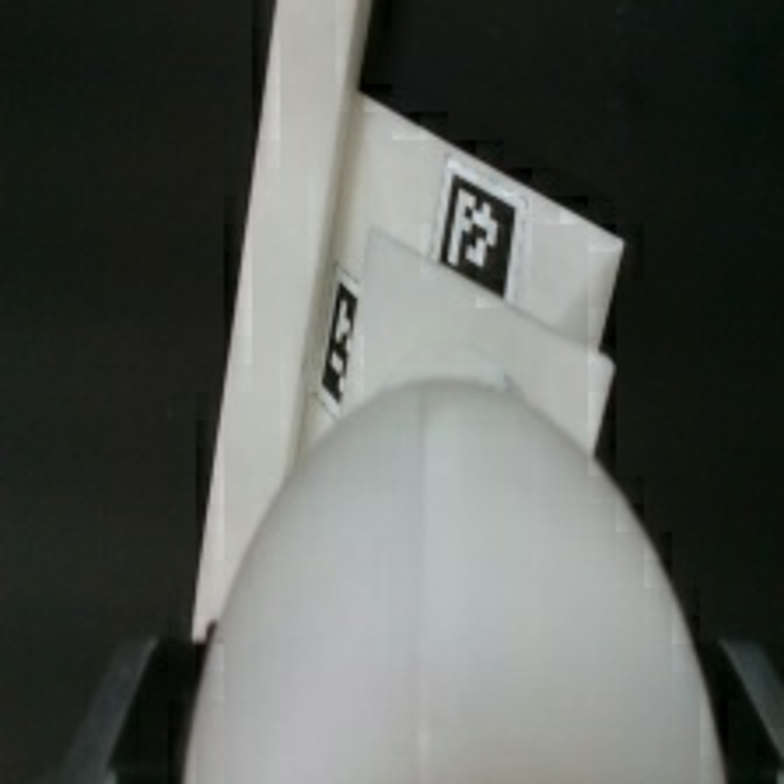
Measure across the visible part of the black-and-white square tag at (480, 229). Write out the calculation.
Physical size ≈ 2.4 cm
Edges: (437, 222), (517, 235)
Apparent size = √((517 - 437)² + (235 - 222)²) = 81 px
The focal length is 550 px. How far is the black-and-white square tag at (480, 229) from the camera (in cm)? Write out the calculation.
Distance from the camera = focal length · physical size / apparent size = 550 · 2.4 / 81 = 16.3 cm
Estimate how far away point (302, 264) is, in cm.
15.6
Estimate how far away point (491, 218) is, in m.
0.17
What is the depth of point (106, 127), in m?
0.18
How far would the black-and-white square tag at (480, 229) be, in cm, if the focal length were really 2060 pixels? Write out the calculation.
Distance from the camera = focal length · physical size / apparent size = 2060 · 2.4 / 81 = 61.0 cm
